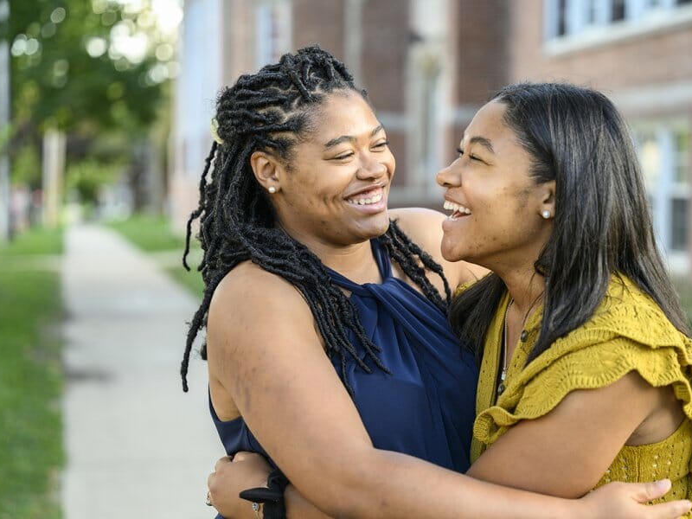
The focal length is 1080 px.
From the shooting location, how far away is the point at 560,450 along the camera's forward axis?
6.78 feet

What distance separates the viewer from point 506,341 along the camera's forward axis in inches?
102

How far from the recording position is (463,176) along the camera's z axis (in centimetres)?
241

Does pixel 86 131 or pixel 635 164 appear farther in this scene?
pixel 86 131

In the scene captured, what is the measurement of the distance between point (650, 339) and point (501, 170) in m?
0.51

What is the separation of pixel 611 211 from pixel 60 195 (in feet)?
193

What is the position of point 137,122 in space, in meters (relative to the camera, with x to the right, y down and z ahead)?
(-2.93, -1.92, 15.14)

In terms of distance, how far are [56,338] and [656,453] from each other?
9590mm

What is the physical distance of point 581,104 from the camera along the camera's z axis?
7.48ft

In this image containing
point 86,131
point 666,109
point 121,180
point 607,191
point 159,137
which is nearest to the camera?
point 607,191

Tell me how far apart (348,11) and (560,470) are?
20661 millimetres

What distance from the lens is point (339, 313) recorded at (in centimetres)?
250

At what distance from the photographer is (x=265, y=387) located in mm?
2212

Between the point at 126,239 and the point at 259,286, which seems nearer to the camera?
the point at 259,286

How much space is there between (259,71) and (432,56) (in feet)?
66.0

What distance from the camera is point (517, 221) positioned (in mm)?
2360

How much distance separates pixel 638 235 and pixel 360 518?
0.83 meters

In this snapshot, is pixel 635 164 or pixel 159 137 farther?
pixel 159 137

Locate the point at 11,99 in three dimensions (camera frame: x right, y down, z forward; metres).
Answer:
(-6.28, -3.00, 20.31)

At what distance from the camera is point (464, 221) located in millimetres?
2436

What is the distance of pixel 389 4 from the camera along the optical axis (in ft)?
71.8

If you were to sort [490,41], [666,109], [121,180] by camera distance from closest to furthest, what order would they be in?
[666,109]
[490,41]
[121,180]

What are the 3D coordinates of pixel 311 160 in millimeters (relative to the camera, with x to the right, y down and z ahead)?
(-81, -234, 2547)
